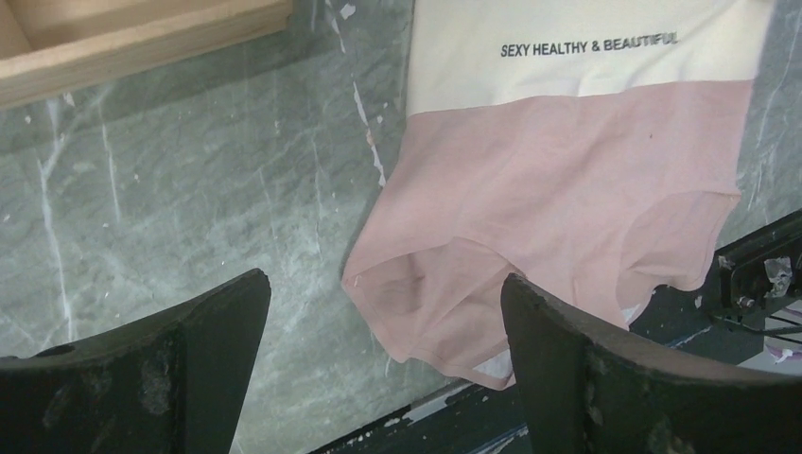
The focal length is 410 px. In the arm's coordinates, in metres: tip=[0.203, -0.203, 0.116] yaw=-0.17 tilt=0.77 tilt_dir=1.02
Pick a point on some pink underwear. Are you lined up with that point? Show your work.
Pink underwear: at (561, 183)
Going straight down, the gripper lands at: (331, 228)
Offset right in the picture: about 0.163 m
Offset up in the picture: about 0.024 m
Picture right, in the arm's axes = (cos(yaw), sin(yaw)) = (cos(-0.17), sin(-0.17)) = (0.986, -0.169)
Picture up, in the arm's axes = (-sin(yaw), cos(yaw)) = (0.169, 0.986)
Move = offset right * picture right + offset up * picture up = 0.163 * (0.986, -0.169) + 0.024 * (0.169, 0.986) = (0.165, -0.004) m
New position = tip + move = (0.203, -0.203) + (0.165, -0.004) = (0.368, -0.207) m
Distance to move = sqrt(0.165^2 + (-0.004)^2) = 0.165 m
Lined up (within 0.02 m)? 0.165 >= 0.02, so no
